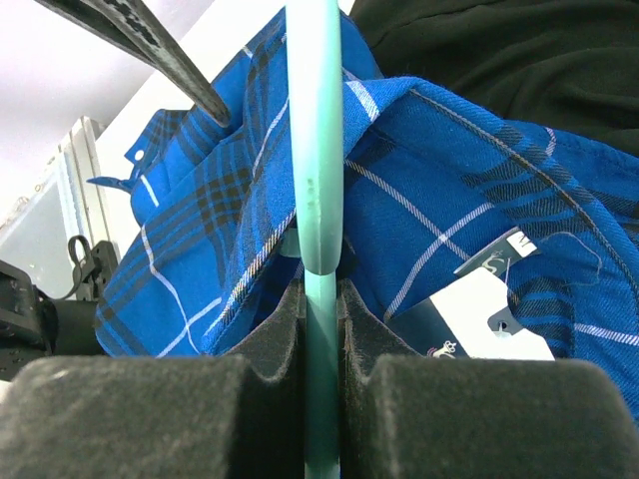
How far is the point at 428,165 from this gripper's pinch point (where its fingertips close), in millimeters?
62

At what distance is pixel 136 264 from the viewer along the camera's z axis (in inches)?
10.14

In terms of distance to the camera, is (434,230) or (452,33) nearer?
(434,230)

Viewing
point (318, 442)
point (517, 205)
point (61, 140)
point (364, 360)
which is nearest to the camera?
point (364, 360)

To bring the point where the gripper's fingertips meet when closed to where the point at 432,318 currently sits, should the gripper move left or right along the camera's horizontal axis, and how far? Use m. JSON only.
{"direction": "right", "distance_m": 0.047}

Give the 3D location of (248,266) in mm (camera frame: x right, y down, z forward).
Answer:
(-25, 7, 127)

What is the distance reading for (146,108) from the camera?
459mm

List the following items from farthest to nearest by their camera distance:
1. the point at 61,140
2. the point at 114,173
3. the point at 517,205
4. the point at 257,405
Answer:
the point at 61,140 > the point at 114,173 > the point at 517,205 > the point at 257,405

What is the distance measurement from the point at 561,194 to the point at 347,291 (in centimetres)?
7.5

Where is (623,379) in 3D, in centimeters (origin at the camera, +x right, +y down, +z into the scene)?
(10.4, 4.7, 13.6)

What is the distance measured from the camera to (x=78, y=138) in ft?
1.712

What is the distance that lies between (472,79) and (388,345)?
201 mm

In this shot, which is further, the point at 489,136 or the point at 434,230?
the point at 434,230

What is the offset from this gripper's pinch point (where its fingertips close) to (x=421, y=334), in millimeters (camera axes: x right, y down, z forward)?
(42, 23, 18)

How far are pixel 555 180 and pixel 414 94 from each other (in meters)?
0.052

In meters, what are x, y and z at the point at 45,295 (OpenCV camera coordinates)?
(-0.261, 0.047, 0.360)

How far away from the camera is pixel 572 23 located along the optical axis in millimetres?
214

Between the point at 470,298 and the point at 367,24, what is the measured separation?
228 millimetres

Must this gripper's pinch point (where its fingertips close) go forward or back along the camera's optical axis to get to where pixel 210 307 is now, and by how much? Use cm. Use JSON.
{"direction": "forward", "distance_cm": 8.8}

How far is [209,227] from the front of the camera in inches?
9.60

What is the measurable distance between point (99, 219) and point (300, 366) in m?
0.481

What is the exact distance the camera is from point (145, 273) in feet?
0.833

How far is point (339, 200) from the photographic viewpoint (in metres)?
0.095

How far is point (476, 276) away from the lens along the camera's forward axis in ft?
0.532

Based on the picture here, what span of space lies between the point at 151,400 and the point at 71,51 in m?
0.545

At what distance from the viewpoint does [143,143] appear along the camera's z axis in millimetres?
427

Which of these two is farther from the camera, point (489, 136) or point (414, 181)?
point (414, 181)
